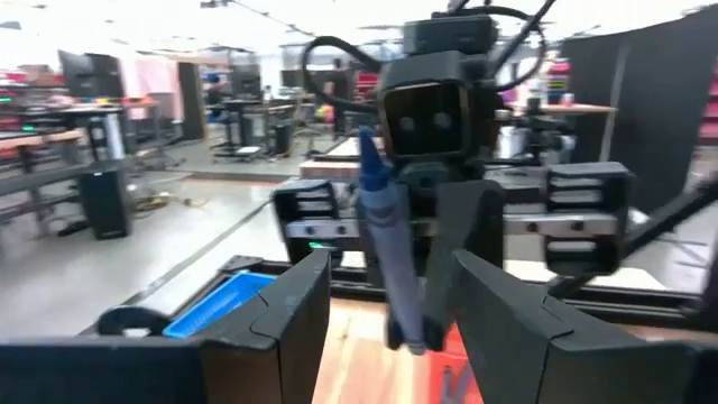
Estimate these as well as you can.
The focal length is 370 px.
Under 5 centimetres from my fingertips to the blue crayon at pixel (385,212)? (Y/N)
Y
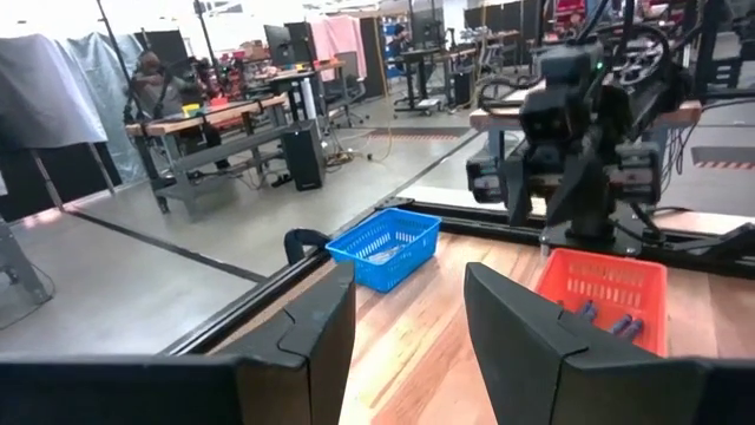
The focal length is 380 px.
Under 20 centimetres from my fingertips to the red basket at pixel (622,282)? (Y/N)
N
